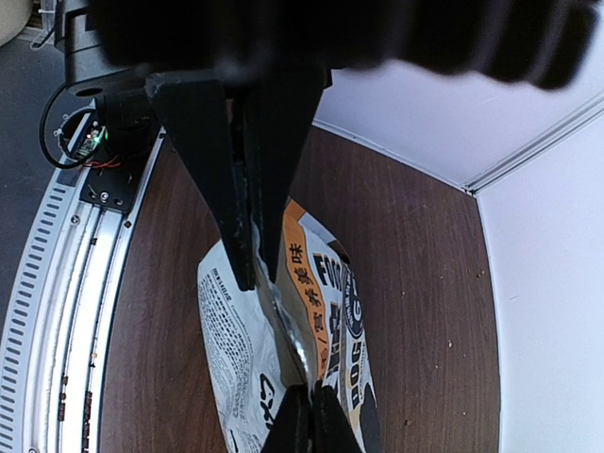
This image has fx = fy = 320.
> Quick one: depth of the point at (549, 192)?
57.1cm.
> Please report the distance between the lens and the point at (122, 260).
32.8cm.
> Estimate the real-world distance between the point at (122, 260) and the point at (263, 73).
33.3cm.
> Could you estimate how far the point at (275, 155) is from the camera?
8.9cm.
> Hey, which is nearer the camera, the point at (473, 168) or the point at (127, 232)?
The point at (127, 232).
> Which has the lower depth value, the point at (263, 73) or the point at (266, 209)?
The point at (263, 73).
